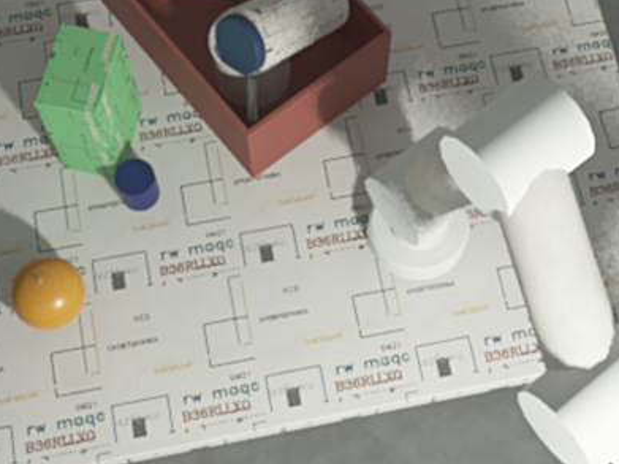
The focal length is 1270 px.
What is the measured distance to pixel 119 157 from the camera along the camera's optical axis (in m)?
1.429

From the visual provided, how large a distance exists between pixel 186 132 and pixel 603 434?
68.2 cm

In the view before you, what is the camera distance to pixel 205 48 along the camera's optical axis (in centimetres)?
151.2

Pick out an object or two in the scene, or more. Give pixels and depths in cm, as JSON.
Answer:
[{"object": "jar", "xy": [281, 21], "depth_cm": 133.3}, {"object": "cylinder", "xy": [136, 184], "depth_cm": 140.3}]

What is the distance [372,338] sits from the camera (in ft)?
4.567

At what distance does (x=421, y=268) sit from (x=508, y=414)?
985mm

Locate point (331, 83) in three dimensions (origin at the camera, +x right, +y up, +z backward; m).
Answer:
(0.024, 0.163, -1.386)

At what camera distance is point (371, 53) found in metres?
1.394

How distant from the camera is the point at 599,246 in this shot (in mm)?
1425

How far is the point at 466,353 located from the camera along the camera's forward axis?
4.543ft

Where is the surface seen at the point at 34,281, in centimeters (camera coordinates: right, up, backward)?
(-28.7, -5.1, -134.2)

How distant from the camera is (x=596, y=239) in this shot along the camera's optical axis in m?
1.428

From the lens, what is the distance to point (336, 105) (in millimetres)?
1449
